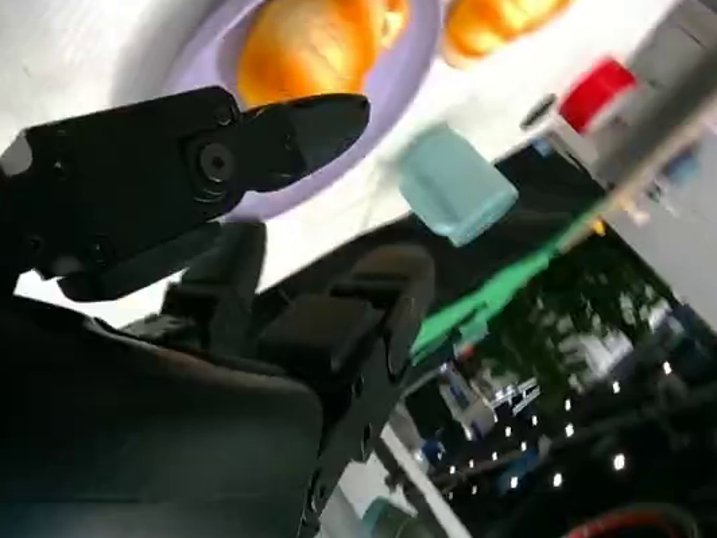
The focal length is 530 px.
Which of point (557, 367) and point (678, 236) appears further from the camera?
point (557, 367)

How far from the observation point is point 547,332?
4405mm

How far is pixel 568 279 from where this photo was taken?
4.221 m

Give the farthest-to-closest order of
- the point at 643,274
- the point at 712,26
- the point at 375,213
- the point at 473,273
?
the point at 643,274 > the point at 712,26 > the point at 473,273 > the point at 375,213

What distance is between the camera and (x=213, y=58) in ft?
0.816

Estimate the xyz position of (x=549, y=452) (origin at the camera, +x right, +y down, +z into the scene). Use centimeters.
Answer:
(179.3, 173.2, 503.9)

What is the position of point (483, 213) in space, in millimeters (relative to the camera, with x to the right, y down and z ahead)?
(115, -51, 497)

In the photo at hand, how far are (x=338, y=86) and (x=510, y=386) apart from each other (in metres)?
4.745

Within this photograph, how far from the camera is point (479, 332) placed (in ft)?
5.241

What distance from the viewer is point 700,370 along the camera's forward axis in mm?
4434

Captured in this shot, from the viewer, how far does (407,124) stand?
0.464 metres

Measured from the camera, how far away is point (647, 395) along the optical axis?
465.1 cm

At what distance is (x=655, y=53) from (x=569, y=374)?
311.8 centimetres

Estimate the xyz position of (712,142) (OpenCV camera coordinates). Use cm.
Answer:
(136.4, -49.0, 208.7)

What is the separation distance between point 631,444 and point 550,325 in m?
1.397

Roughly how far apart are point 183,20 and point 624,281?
434.4 cm

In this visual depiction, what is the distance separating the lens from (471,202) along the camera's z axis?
1.573 feet

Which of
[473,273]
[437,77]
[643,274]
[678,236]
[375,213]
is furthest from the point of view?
[643,274]

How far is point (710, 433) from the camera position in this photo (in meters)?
4.434

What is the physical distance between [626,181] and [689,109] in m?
0.314

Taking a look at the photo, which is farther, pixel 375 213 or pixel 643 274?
pixel 643 274

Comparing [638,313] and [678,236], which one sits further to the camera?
[638,313]

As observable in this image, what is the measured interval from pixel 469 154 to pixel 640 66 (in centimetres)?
177.5
